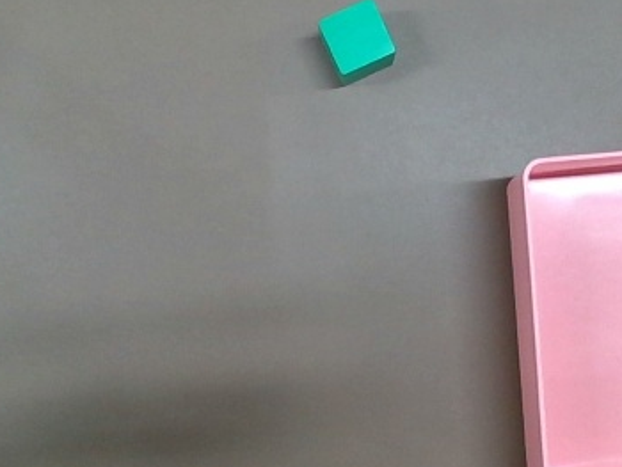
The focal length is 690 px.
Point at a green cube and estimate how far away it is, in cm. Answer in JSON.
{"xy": [356, 36], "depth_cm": 55.9}
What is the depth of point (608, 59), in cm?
60.6
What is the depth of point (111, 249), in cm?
62.6
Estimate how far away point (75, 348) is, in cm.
63.3
